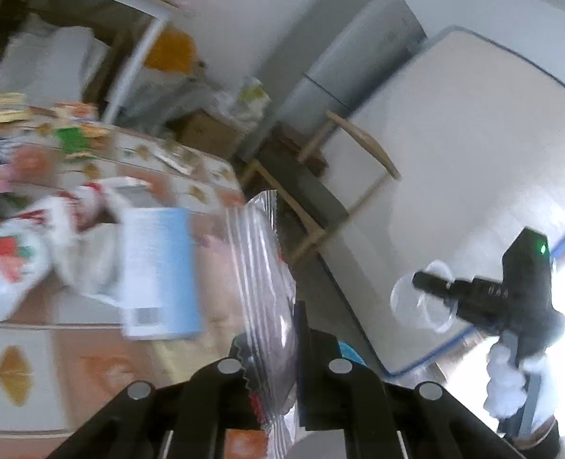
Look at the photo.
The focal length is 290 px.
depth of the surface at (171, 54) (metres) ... 1.42
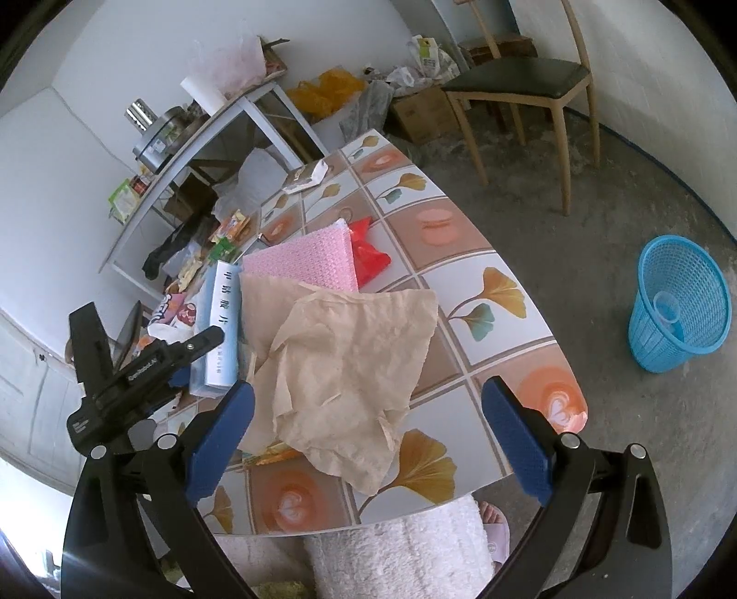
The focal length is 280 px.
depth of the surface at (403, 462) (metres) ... 0.15
